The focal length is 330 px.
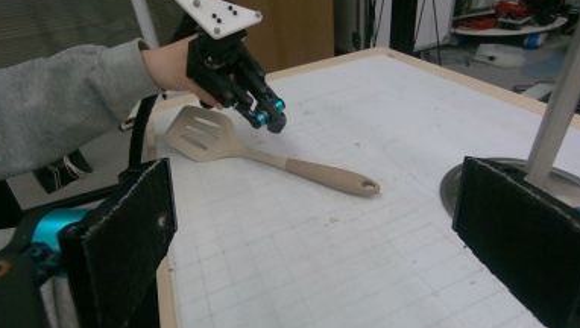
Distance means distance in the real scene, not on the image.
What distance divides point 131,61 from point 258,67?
0.508 ft

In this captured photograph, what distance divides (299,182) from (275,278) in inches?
5.26

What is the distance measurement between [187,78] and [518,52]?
2788 mm

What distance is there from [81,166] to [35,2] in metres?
1.162

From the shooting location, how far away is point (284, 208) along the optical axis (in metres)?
0.357

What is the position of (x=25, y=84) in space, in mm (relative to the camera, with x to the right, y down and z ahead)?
(-293, -88, 351)

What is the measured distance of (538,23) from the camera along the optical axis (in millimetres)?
2590

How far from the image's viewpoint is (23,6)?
2021mm

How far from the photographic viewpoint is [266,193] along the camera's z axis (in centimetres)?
38.2

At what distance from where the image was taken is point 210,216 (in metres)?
0.360

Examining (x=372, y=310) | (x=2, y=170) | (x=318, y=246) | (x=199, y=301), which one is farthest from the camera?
(x=2, y=170)

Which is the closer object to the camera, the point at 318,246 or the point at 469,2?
the point at 318,246

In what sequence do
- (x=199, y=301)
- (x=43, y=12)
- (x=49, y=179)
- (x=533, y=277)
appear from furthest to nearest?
(x=43, y=12)
(x=49, y=179)
(x=199, y=301)
(x=533, y=277)

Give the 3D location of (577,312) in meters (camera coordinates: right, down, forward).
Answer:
(0.054, 0.028, 0.064)

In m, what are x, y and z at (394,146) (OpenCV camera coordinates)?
(0.134, -0.023, 0.430)

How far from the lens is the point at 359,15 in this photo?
82.90 inches

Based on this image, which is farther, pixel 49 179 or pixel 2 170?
pixel 49 179

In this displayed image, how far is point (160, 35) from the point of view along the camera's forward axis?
7.874 feet

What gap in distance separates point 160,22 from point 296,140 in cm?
234.3

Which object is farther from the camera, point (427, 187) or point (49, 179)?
point (49, 179)

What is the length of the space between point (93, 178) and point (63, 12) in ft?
3.991

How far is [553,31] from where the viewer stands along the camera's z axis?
268.1 cm

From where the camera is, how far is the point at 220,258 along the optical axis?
0.309 m
